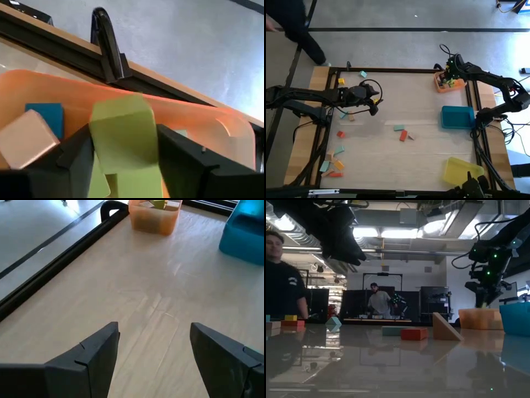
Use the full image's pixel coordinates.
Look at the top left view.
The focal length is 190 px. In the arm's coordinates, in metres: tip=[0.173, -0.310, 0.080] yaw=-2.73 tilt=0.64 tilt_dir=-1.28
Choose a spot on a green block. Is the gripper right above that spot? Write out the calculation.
Green block: pixel (123, 134)
Going straight down, the gripper lands at: (123, 133)
Error right in the image ≈ -0.003 m
Error up in the image ≈ -0.003 m
Image right, in the arm's axes = (cos(yaw), sin(yaw)) = (cos(-2.73), sin(-2.73)) = (-0.916, -0.400)
Image up, in the arm's axes = (-sin(yaw), cos(yaw)) = (0.400, -0.916)
Move = error right × image right + error up × image up = -0.003 × (-0.916, -0.400) + (-0.003) × (0.400, -0.916) = (0.002, 0.004) m
New position = tip + move = (0.173, -0.310) + (0.002, 0.004) = (0.175, -0.306) m
Distance to move = √(0.002² + 0.004²) = 0.004 m
Lined up (within 0.02 m)? 0.004 < 0.02, so yes
